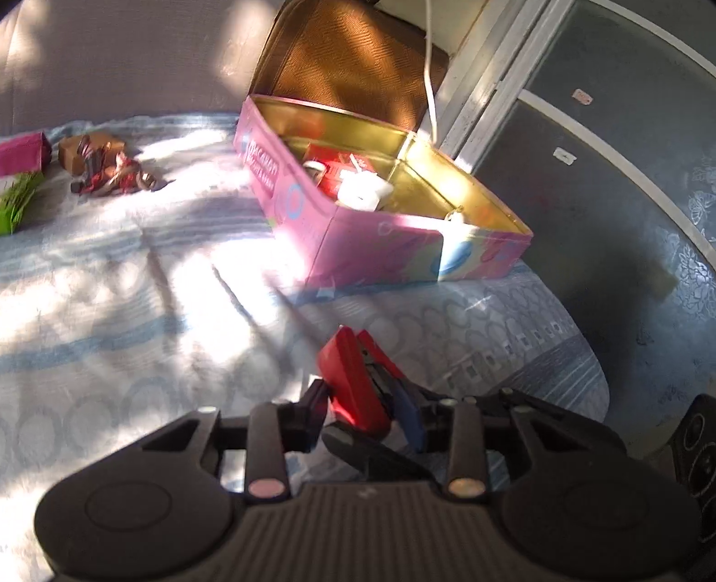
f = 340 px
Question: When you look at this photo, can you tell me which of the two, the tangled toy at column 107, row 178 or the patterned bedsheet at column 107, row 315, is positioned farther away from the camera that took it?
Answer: The farther one is the tangled toy.

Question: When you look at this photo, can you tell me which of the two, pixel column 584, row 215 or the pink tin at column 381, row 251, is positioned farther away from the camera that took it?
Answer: The farther one is pixel column 584, row 215.

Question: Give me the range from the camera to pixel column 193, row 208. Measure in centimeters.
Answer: 27.0 cm or so.

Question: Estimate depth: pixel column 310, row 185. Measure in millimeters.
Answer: Close to 231 mm.

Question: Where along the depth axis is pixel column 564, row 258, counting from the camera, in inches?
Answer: I'd say 19.7 in.

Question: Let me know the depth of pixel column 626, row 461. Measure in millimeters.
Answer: The depth is 53 mm.

